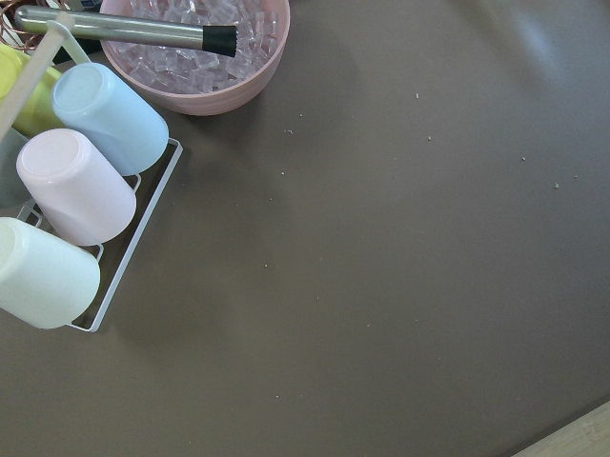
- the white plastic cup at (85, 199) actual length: 10.1 centimetres
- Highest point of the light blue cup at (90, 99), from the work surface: 16.1 centimetres
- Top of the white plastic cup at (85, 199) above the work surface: 15.7 centimetres
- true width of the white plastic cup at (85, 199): 6.4 centimetres
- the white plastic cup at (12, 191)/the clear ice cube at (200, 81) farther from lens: The clear ice cube
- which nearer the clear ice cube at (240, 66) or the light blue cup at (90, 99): The light blue cup
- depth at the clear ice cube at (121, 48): 46.4 centimetres
